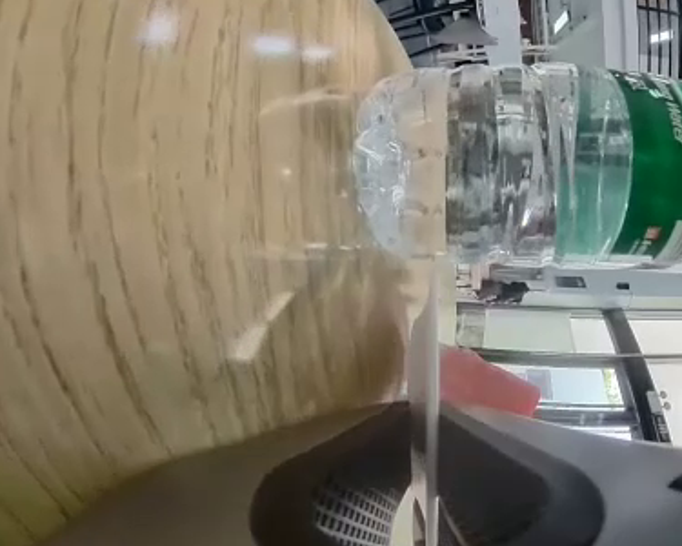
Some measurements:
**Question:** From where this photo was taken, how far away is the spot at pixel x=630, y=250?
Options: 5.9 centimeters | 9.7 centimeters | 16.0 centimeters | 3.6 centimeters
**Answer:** 5.9 centimeters

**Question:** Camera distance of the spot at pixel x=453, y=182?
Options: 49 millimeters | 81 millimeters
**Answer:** 81 millimeters

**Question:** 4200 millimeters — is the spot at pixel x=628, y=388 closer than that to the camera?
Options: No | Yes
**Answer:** Yes

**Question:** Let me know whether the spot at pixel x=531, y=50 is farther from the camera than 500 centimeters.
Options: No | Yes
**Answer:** No

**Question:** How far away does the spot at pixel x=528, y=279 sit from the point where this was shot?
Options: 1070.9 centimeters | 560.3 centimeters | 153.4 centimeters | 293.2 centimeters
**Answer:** 293.2 centimeters

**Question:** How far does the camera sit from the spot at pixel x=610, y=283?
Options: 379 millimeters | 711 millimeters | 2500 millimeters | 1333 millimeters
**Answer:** 2500 millimeters

